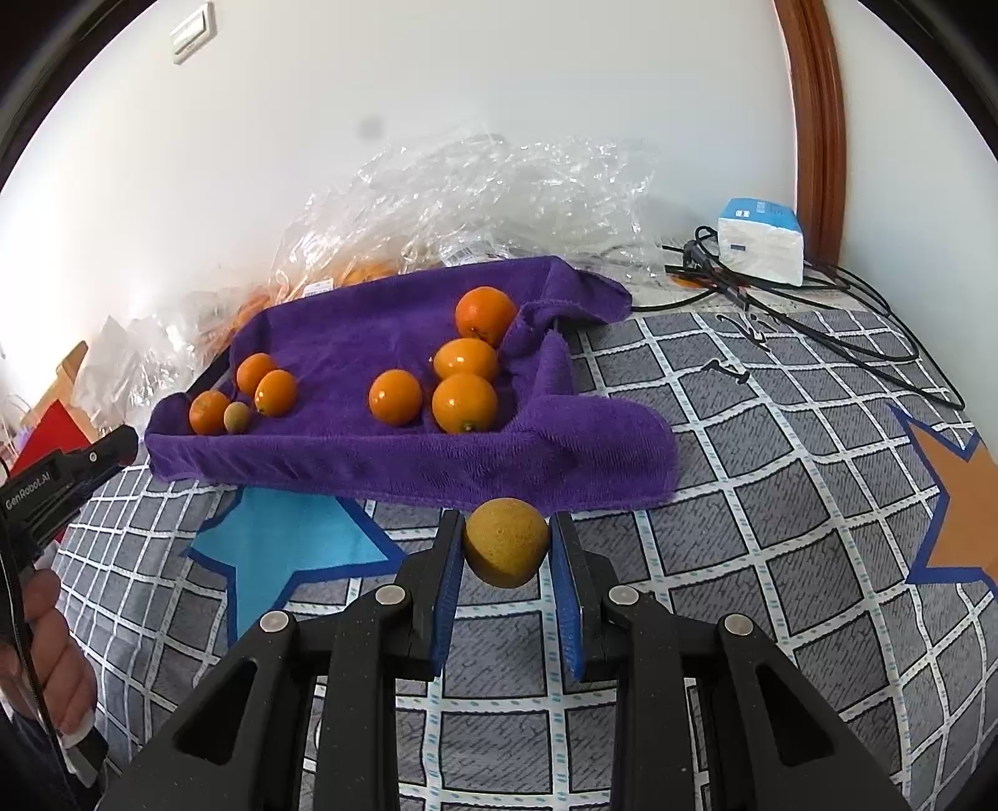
Prompt: Give me the depth of the yellow fruit @ <507, 539>. Tell me briefly.
Response: 10.7 cm from the camera.

Prompt: I need the width of the yellow fruit @ <507, 539>. Tell me briefly.
Response: Approximately 2.5 cm.

Prompt: The large orange @ <466, 403> is how far from the camera? Tell me briefly.
Response: 18.5 cm, roughly.

